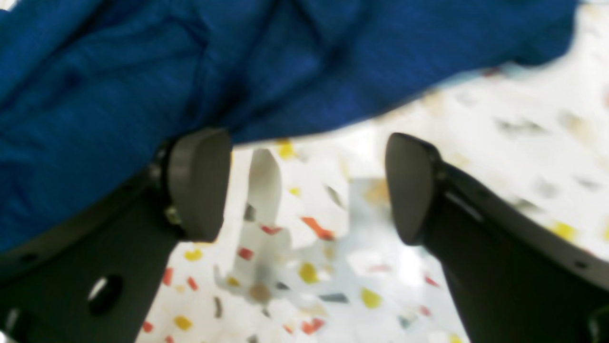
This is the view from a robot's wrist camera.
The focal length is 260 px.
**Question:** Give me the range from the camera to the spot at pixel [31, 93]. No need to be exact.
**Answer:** Approximately 0.17 m.

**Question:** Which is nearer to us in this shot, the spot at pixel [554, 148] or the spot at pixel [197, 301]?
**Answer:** The spot at pixel [554, 148].

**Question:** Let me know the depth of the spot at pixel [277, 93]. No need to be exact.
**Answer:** Approximately 0.14 m.

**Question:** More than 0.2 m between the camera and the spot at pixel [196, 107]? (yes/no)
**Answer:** No.

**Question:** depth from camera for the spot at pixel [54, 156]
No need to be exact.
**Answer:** Approximately 0.17 m.

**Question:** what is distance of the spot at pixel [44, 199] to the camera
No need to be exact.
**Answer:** Approximately 0.18 m.

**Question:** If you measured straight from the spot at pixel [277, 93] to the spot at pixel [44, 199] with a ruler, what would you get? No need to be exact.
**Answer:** Approximately 0.18 m.

